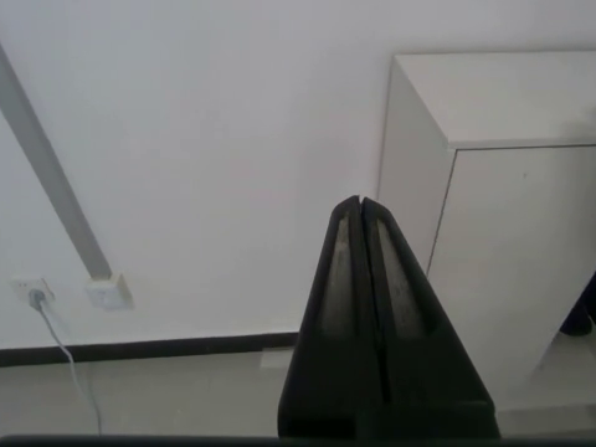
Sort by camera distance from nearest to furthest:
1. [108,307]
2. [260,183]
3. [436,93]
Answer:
[436,93], [260,183], [108,307]

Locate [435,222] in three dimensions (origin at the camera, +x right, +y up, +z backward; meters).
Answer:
(0.149, 0.001, -0.432)

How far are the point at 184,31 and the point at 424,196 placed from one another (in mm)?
395

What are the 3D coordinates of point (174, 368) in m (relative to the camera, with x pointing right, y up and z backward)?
(-0.305, -0.360, -1.029)

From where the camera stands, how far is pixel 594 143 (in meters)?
0.379

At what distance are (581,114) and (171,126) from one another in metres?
0.556

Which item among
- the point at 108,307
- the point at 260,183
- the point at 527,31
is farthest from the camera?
the point at 108,307

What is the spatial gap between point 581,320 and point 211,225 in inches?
27.39

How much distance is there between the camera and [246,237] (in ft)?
2.660

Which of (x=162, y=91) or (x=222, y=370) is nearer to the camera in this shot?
(x=162, y=91)

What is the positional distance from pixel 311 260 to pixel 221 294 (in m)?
0.229

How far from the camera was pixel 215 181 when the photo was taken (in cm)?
72.5

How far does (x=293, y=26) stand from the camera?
57.0cm

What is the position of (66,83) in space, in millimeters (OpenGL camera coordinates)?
(-333, 202, -614)

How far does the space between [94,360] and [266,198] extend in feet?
2.172

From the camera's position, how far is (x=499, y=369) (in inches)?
26.45

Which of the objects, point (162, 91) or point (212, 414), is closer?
point (162, 91)

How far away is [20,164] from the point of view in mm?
696

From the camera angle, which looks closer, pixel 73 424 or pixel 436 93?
pixel 436 93

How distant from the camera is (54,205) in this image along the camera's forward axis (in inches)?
28.33

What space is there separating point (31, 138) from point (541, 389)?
41.63 inches

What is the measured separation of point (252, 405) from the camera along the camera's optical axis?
3.142 ft

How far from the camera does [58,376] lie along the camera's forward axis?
1.031 meters
